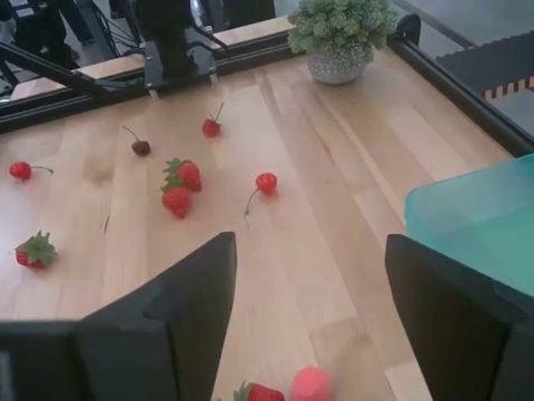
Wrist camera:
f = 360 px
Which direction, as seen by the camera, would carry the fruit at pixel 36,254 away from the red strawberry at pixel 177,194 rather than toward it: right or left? Left.
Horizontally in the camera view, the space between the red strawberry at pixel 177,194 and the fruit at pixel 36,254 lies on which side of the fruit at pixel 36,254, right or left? Right.
